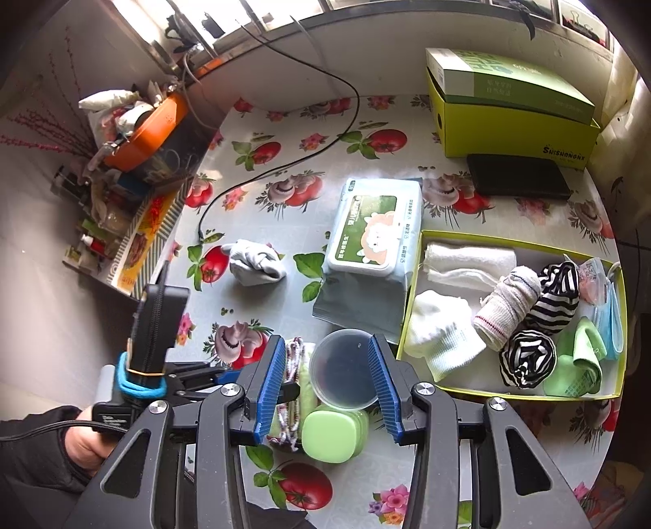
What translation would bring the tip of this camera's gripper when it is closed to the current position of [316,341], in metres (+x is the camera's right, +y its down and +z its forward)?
(-0.011, 0.037, 0.150)

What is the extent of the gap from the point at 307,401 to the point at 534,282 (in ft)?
0.81

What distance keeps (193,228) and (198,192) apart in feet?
0.26

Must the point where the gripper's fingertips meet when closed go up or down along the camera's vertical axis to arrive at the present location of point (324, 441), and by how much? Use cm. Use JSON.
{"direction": "down", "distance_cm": 10.2}

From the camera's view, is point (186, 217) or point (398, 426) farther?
point (186, 217)

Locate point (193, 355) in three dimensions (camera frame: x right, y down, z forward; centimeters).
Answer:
(-20.6, 12.2, 33.8)

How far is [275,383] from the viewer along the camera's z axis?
0.09 metres

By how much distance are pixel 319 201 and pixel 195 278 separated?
24.7 centimetres

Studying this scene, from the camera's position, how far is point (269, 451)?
243 mm

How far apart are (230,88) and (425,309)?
2.015ft

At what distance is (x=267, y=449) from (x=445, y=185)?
0.41 meters

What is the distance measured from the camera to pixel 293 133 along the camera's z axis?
18.27 inches

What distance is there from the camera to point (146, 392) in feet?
0.38

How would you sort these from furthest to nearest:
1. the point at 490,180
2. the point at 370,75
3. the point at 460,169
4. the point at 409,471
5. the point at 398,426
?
the point at 370,75 → the point at 460,169 → the point at 490,180 → the point at 409,471 → the point at 398,426

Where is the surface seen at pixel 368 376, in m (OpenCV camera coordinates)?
(0.035, 0.082, 0.192)

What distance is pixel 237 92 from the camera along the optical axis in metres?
0.45

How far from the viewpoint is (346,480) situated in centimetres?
20.3

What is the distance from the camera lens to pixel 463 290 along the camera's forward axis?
0.746ft

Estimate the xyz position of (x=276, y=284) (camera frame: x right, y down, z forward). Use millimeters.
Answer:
(-65, 10, 328)

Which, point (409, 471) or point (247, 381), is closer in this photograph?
point (247, 381)

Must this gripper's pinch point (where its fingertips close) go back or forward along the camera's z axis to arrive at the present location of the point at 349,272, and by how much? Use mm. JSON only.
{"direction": "forward", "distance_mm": 96}

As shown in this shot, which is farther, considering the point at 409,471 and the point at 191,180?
the point at 191,180

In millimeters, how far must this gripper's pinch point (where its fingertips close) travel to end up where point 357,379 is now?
85

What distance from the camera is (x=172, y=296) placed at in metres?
0.13

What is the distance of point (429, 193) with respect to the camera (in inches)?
11.81

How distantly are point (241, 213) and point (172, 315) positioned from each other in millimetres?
314

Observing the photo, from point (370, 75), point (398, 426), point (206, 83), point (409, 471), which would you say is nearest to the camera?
point (398, 426)
